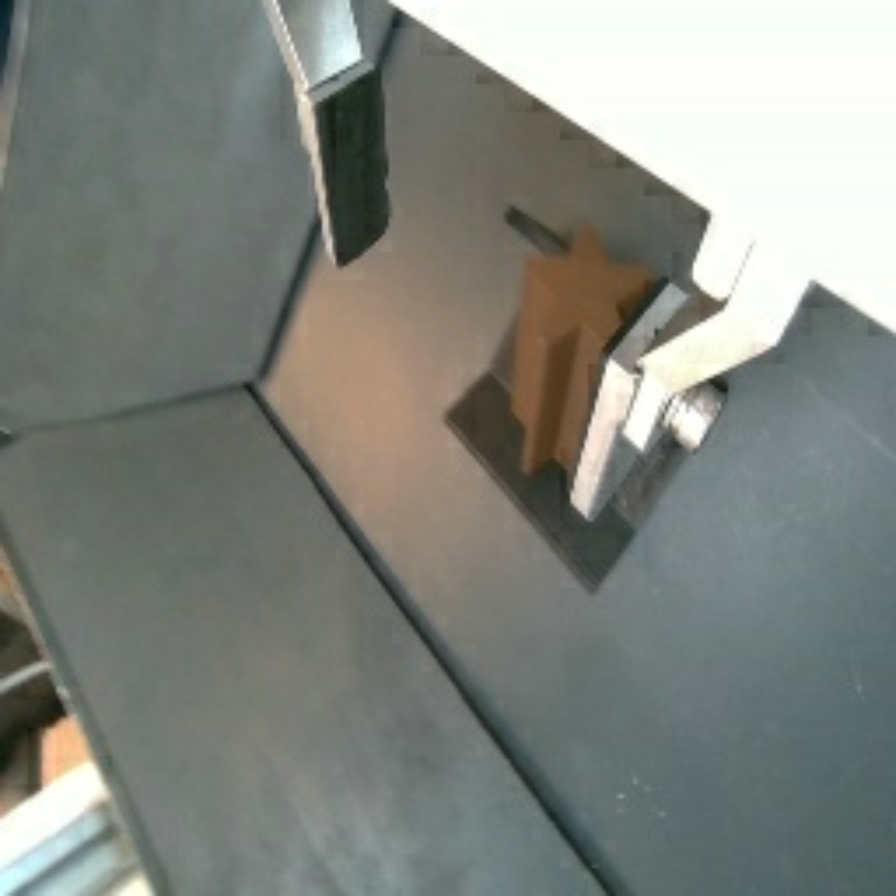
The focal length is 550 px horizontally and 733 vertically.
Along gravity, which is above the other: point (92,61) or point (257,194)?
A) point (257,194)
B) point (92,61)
B)
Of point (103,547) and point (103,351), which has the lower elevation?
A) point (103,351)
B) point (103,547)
A)
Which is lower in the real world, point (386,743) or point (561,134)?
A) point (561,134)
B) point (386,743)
A)
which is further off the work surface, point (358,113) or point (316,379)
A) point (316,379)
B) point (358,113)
B)
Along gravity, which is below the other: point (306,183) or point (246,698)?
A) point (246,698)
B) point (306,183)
B)
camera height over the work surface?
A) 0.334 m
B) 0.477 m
A)
